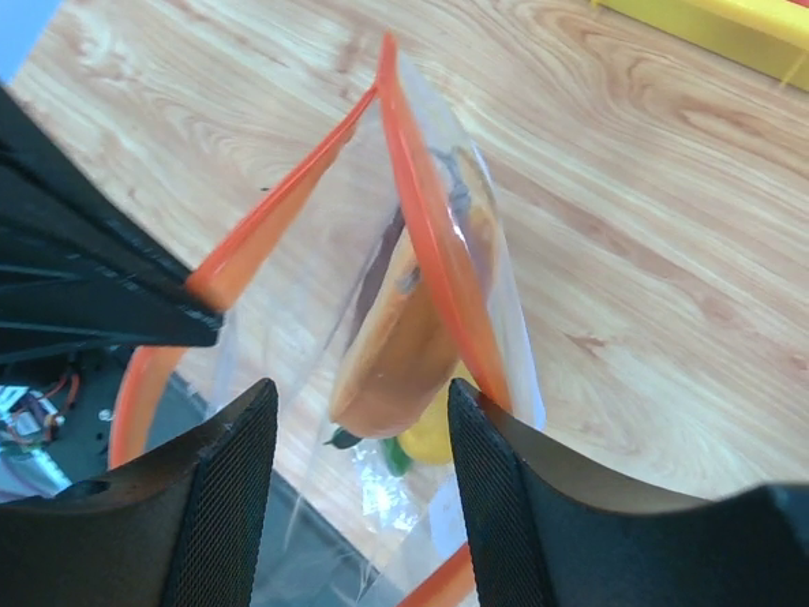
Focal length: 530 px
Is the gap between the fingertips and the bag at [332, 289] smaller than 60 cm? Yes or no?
Yes.
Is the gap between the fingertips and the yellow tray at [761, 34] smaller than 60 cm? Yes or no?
Yes.
